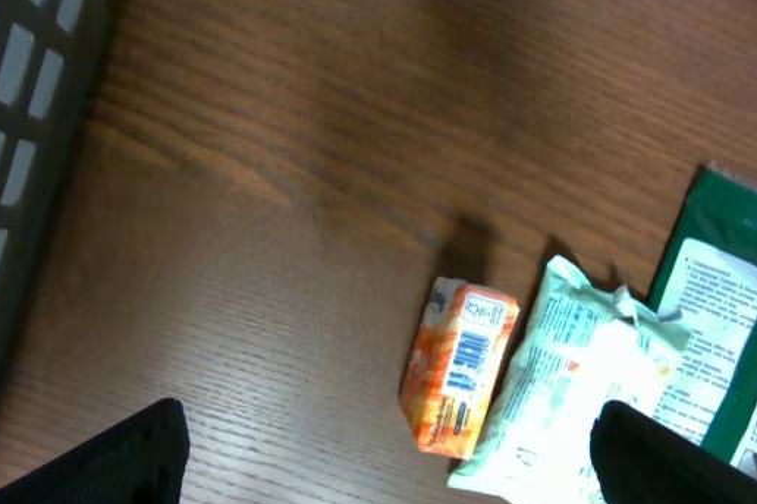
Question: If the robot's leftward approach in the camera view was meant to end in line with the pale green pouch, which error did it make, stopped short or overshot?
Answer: overshot

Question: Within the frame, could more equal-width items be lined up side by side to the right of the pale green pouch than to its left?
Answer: no

